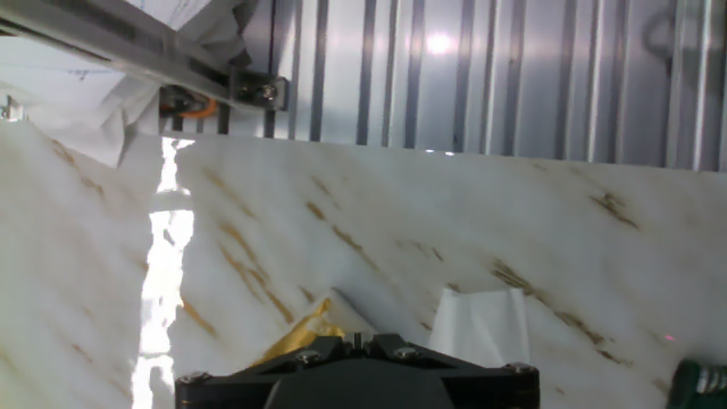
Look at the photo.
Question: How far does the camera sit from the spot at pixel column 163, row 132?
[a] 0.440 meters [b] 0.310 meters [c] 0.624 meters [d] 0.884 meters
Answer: a

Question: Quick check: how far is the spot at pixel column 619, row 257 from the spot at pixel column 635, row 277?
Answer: 0.020 meters

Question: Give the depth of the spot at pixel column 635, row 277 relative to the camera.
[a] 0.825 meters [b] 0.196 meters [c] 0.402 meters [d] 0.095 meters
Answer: c

